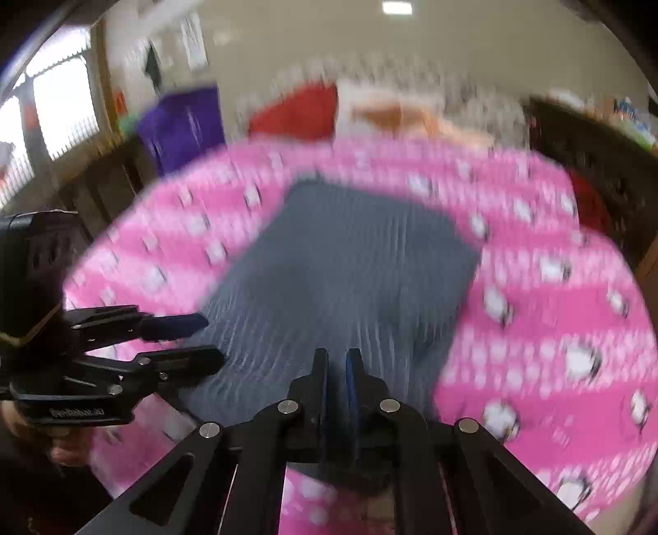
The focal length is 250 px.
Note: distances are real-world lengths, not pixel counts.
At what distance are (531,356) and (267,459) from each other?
0.255 meters

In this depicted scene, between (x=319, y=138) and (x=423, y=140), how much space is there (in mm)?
467

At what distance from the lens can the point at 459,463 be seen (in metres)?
0.054

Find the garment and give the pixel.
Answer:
(349, 263)

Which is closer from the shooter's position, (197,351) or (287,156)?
(197,351)

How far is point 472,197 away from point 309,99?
2.622ft

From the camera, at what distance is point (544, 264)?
0.805ft

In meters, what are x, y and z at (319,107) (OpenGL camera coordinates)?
(-0.043, 0.700, -0.783)

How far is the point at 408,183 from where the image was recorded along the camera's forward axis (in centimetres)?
36.3

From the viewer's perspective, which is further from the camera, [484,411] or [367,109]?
[367,109]

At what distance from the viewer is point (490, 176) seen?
363 millimetres

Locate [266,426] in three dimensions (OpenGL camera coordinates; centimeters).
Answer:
(-2.0, -4.2, -7.0)

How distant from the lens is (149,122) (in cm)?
53.7

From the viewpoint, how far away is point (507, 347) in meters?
0.207

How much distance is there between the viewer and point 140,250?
384mm

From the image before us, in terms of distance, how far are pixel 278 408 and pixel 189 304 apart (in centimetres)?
25.8

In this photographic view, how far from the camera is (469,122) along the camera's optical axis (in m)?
0.702

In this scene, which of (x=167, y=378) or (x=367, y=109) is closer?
(x=167, y=378)
